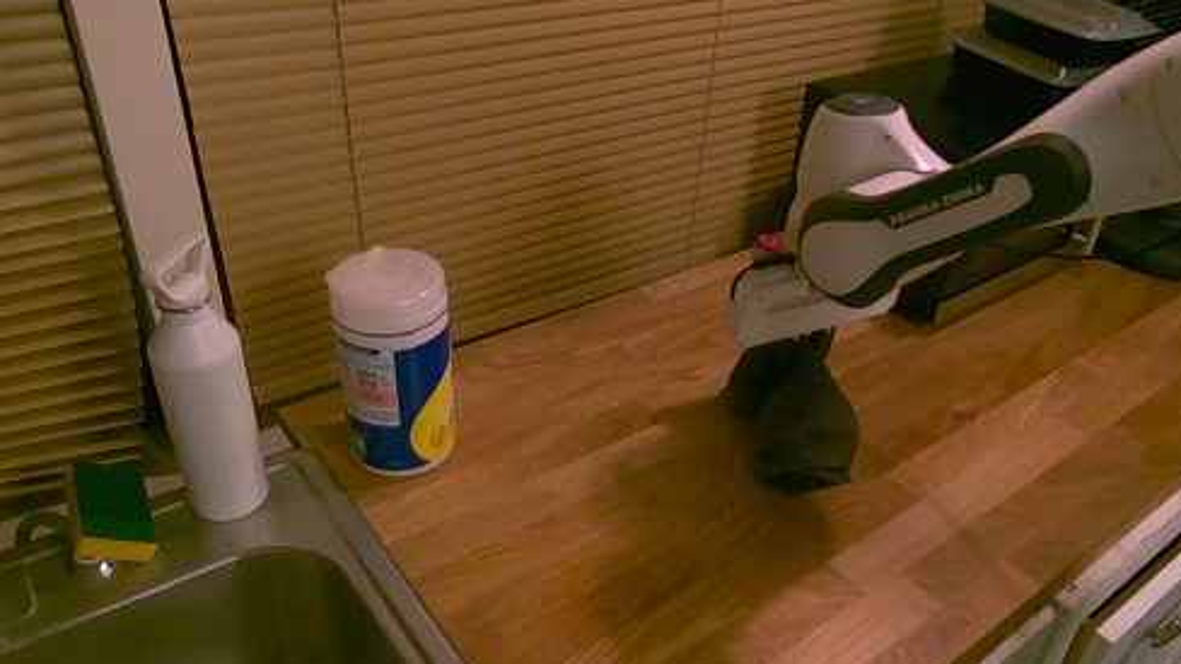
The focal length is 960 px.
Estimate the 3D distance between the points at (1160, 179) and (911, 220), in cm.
16.9
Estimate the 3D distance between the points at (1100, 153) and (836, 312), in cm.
38.7
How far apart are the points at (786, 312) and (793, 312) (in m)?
0.009
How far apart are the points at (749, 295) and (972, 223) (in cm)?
27.7
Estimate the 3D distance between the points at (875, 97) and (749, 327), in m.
0.248
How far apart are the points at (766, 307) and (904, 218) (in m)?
0.240
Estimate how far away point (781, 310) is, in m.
0.963
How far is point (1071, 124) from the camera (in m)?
0.653
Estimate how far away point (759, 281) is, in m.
0.938
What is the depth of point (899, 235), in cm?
74.3
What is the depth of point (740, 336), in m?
0.962
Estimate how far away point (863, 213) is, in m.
0.761
